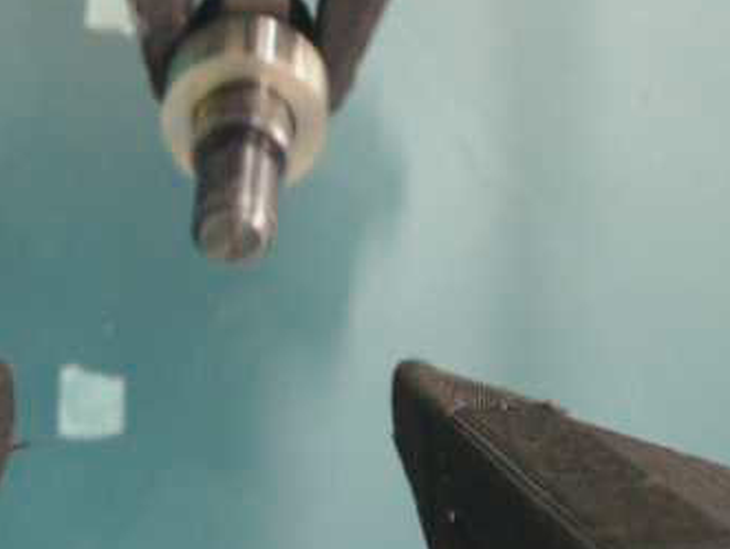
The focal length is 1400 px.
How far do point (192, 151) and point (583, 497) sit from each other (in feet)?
0.365

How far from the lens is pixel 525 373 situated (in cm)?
29.0

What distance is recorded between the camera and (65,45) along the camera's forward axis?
0.294 metres

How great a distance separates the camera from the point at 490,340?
29.1 cm

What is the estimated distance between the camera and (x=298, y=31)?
0.663 feet

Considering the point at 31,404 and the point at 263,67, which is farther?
the point at 31,404

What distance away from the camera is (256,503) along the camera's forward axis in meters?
0.272

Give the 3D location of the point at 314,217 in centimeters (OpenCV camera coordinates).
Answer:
(-1.1, -1.2, 29.3)

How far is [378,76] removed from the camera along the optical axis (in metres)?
0.304

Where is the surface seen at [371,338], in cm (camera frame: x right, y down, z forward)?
(0.1, 1.3, 28.6)

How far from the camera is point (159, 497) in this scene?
10.59 inches

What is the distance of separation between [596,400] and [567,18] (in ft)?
0.273

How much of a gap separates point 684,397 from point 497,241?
50 millimetres

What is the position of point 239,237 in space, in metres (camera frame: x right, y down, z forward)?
(-0.016, -0.005, 0.179)

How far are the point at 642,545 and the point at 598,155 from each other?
0.219 metres

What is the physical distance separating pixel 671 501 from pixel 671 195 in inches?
8.26

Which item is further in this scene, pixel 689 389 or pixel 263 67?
pixel 689 389

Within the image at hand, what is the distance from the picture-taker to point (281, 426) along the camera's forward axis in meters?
0.276

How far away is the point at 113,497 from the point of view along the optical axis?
26.7 cm

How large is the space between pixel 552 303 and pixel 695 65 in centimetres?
6.2
